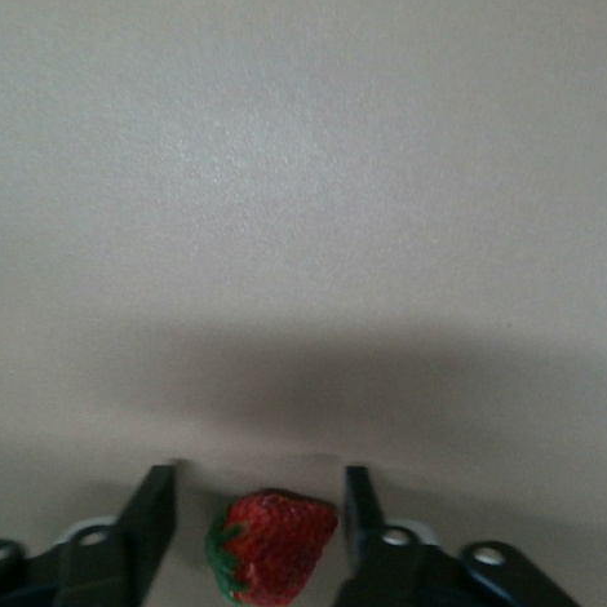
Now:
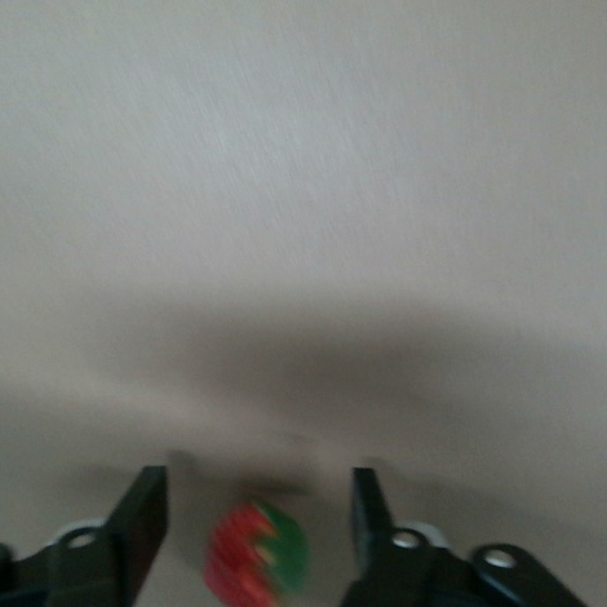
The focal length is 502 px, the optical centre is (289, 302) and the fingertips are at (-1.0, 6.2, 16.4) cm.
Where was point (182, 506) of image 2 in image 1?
[191, 516]
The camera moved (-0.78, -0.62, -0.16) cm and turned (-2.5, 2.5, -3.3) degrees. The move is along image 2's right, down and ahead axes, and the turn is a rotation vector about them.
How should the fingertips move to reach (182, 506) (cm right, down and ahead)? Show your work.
Match in image 1: (191, 516)
Lens distortion: small
Without the rotation = (191, 516) rotated by (2.5, -2.5, 3.3) degrees = (158, 486)
Shift in x = 158 - 182 = -24 px
Pixels from centre = 158 - 289 = -131 px
Depth = (focal length × move right - pixels from centre × move ahead) / shift = (502 × (-0.78) - (-131) × (-0.16)) / (-24) = (-391.56 - 20.96) / (-24) = -412.52 / (-24) = 17.2 cm
Right of the camera = (x - centre x) × depth / focal length = (182 - 289) × 17.2 / 502 = -3.7 cm
Down from the camera = (y - centre y) × depth / focal length = (506 - 302) × 17.2 / 502 = 7.0 cm
Offset = (right, down, depth) - fingertips = (-3.7, 7.0, 17.2) - (-1.0, 6.2, 16.4) = (-2.7, 0.8, 0.8) cm
Between the fingers? maybe
